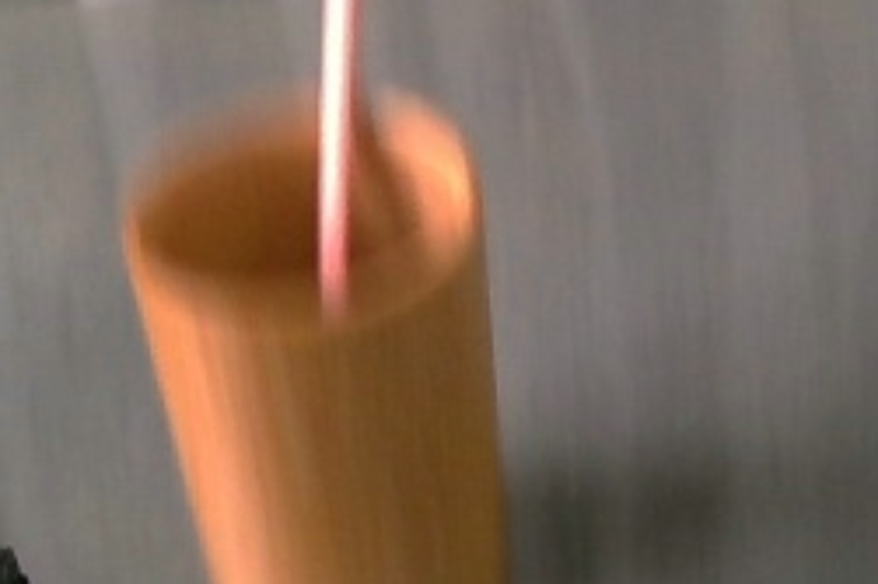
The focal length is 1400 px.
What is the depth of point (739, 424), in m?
0.412
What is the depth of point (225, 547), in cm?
35.6
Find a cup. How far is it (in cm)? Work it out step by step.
Pixel: (330, 428)
Edges: (174, 432), (489, 353)
Size in the image = √((489 - 174)² + (432 - 353)²) = 325 px
Physical size ≈ 7.7 cm
Depth = focal length · physical size / size in the image = 1400 · 7.7 / 325 = 33.2 cm
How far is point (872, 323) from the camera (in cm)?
44.4
